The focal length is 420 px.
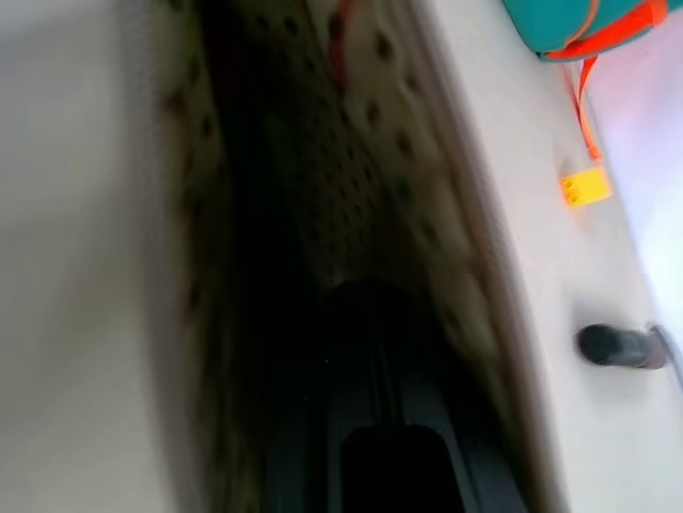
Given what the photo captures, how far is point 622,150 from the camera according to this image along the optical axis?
60.0 centimetres

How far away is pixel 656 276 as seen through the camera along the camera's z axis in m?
0.586

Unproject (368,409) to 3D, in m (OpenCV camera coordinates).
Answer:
(0.005, 0.021, 0.058)

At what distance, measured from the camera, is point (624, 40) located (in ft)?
1.393

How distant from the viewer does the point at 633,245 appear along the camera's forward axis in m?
0.560

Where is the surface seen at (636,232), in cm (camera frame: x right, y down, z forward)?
(43.2, -3.4, 59.8)

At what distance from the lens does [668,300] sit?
578mm

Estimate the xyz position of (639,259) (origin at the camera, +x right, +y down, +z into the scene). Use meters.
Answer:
(0.414, 0.004, 0.566)

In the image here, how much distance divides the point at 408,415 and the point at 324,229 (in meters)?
0.060

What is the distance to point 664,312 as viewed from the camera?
1.912ft

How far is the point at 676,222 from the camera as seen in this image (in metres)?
0.565

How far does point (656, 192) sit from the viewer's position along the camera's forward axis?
1.895 ft

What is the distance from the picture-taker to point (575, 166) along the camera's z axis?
46.8 centimetres
